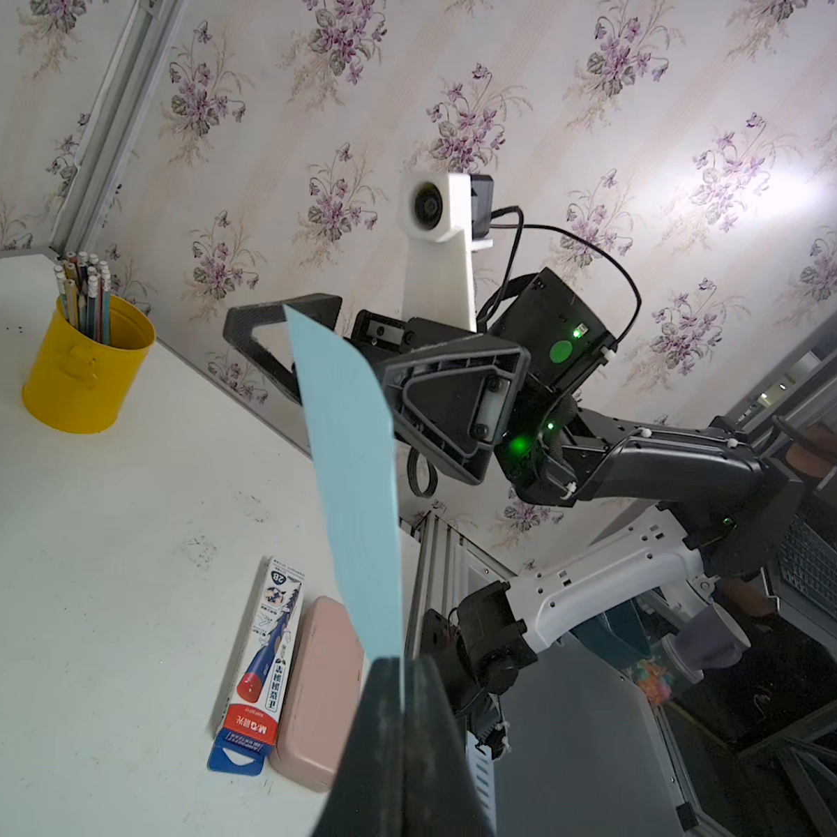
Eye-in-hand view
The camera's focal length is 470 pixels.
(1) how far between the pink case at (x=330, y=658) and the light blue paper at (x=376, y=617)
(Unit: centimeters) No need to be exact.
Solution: 45
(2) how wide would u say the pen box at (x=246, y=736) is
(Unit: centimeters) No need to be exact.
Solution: 5
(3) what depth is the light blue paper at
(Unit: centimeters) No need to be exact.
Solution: 9
